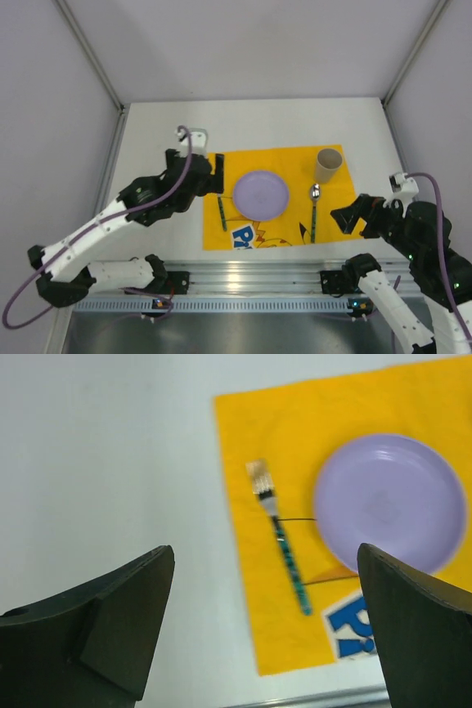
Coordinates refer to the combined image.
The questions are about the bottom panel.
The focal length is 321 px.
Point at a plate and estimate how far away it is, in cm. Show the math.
Position in the image: (389, 502)
Edges: (313, 501), (465, 504)
Span in the image = sqrt((465 - 313)**2 + (504 - 501)**2) = 152 px
Real span ~ 20.1 cm
Distance from the camera = focal length * real span / span in the image = 321 * 20.1 / 152 = 42.4 cm
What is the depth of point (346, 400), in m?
0.466
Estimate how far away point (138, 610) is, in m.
0.110
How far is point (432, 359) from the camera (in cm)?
47.9
